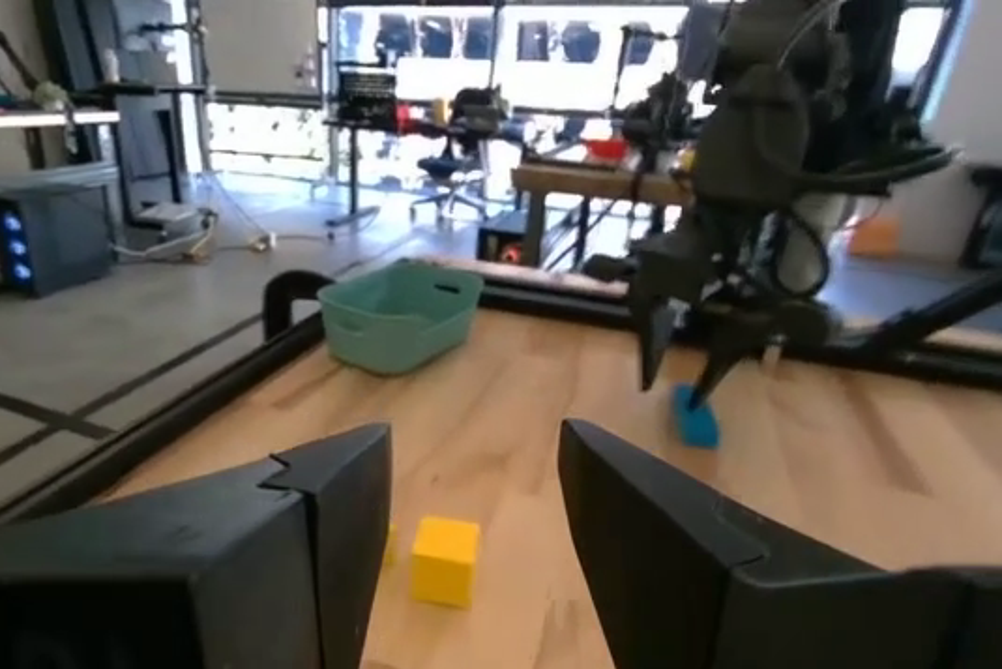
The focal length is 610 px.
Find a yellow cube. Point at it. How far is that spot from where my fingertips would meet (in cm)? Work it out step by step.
Where the fingertips would meet: pixel (474, 449), depth: about 11.0 cm
Yellow cube: pixel (446, 536), depth: about 30.4 cm
Ahead = object depth - fingertip depth = 30.4 - 11.0 = 19.4 cm
Right of the fingertips: about 0.4 cm
Down from the fingertips: about 7.8 cm
Straight-line distance = sqrt(ahead^2 + right^2 + down^2) = sqrt(19.4^2 + 0.4^2 + 7.8^2) = 20.9 cm
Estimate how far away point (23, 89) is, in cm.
332.9
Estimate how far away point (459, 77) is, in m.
4.16
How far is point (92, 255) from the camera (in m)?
3.29
